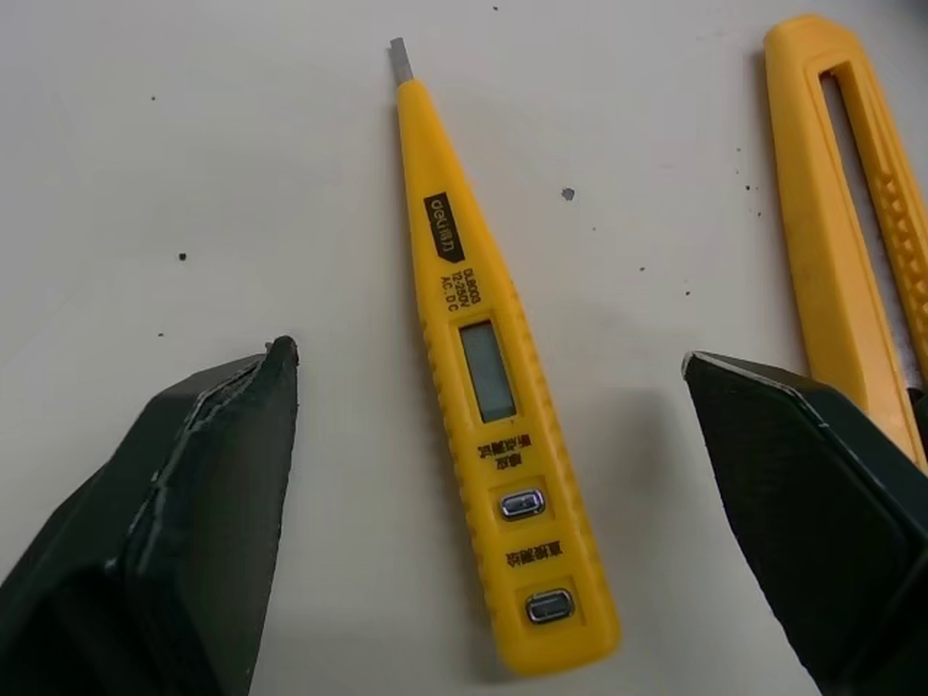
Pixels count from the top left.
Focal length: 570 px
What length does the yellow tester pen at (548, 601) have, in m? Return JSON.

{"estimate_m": 0.111}

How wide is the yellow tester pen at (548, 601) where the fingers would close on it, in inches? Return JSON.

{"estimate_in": 0.7}

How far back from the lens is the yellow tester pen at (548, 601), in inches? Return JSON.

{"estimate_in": 3.3}

